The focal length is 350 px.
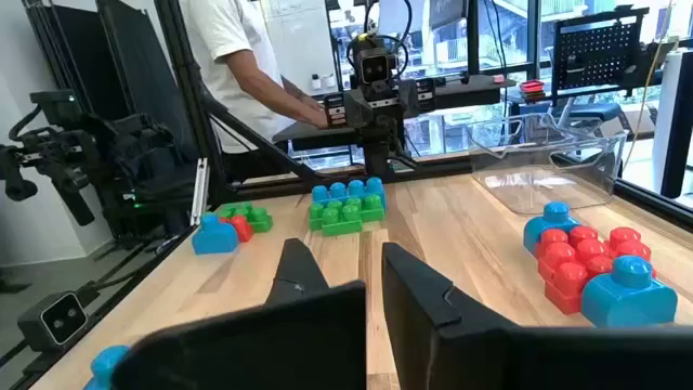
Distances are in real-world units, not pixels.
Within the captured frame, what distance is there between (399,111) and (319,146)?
2.041ft

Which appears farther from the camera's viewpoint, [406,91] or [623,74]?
[623,74]

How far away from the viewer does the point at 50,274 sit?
2.46 meters

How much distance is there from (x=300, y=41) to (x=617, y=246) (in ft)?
10.38

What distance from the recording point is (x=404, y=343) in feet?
0.27

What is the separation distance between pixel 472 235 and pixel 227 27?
33.46 inches

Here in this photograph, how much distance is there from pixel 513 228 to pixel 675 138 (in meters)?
2.30

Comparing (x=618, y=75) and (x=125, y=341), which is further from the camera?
(x=618, y=75)

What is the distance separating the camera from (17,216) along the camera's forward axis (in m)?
2.45

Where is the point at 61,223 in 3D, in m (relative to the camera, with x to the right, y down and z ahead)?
(-2.080, 0.198, 2.477)

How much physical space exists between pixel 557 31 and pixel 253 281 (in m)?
2.24

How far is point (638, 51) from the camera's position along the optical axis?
6.714 feet

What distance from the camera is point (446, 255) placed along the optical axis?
1.497 feet

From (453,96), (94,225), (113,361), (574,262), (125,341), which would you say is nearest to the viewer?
(113,361)

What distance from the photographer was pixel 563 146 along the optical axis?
18.88 inches

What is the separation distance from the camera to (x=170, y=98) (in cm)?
278.1

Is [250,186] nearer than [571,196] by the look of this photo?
No

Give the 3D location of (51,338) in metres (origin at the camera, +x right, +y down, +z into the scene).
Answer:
(-0.314, 0.148, 0.362)

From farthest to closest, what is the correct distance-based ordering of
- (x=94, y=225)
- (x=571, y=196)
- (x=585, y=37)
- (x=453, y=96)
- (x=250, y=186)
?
(x=94, y=225)
(x=585, y=37)
(x=250, y=186)
(x=453, y=96)
(x=571, y=196)

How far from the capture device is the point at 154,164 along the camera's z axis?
219.7cm

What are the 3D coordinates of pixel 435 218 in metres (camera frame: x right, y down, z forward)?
(0.132, 0.036, 0.568)

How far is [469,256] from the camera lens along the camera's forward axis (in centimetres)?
44.6

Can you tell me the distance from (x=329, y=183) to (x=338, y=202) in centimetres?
18.6
